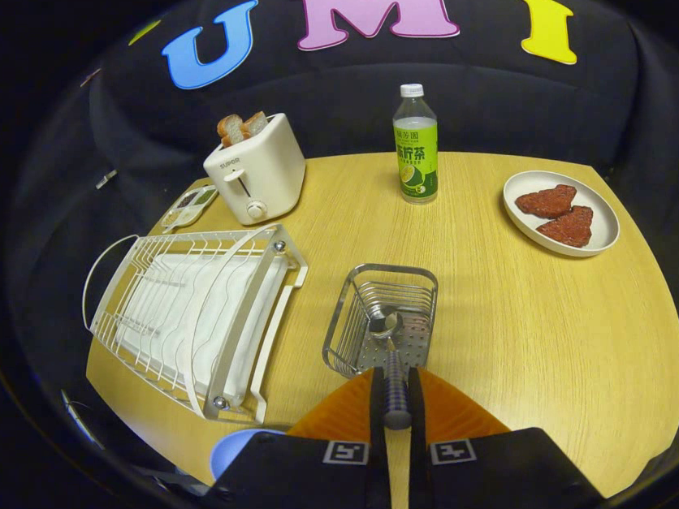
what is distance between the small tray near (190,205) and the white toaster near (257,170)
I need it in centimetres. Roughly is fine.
34 cm

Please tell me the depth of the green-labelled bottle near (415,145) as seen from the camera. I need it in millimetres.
323 mm

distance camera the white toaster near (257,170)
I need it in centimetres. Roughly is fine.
39 cm

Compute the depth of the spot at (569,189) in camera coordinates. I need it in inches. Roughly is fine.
12 in

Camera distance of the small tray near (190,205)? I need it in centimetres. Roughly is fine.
61 cm

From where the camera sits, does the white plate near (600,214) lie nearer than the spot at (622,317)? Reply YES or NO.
NO

